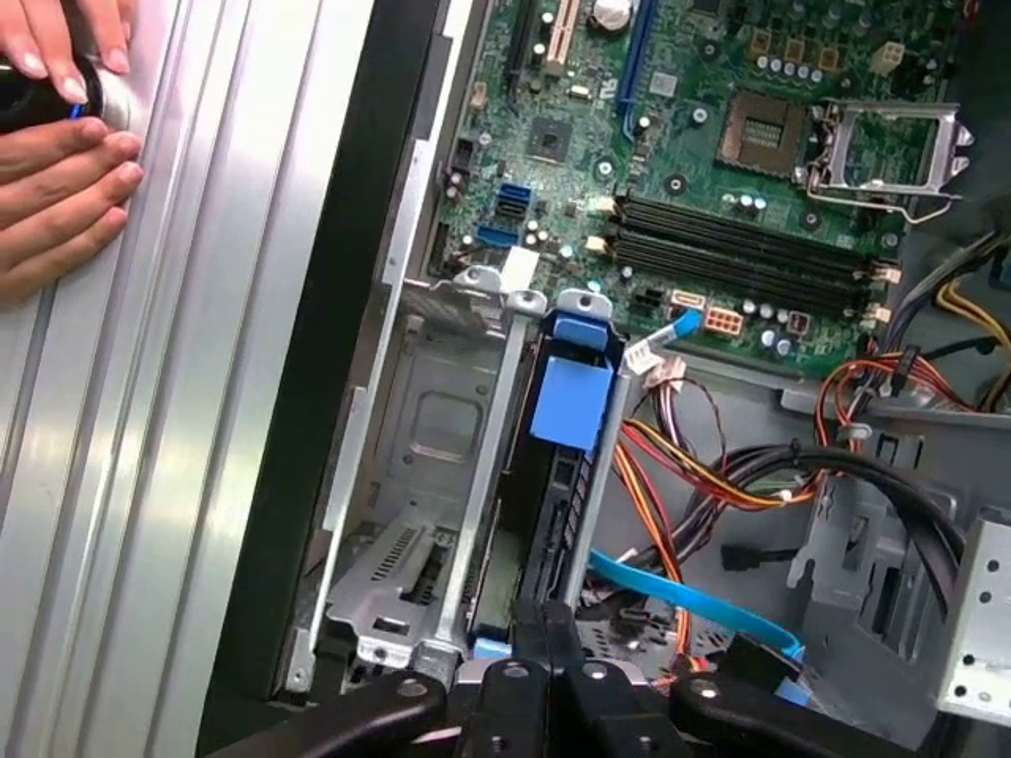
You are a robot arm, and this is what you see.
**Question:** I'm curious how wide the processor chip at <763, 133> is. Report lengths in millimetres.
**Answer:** approximately 41 millimetres

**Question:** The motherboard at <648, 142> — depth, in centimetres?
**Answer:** approximately 34 centimetres

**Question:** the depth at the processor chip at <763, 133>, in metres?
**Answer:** approximately 0.33 metres

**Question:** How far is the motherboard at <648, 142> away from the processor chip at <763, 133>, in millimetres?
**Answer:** approximately 62 millimetres

